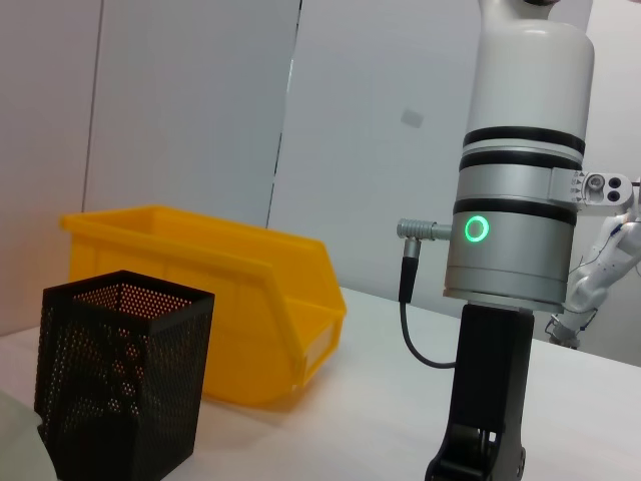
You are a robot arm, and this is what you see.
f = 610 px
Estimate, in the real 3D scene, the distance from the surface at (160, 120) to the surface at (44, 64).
Roughly 16.7 cm
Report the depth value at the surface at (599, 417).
Roughly 58.4 cm
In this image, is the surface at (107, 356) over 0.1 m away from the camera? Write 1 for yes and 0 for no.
1
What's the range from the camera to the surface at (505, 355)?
Roughly 30.4 cm
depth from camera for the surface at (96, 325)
Roughly 33.3 cm
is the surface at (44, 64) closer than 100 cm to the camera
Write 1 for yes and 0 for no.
1
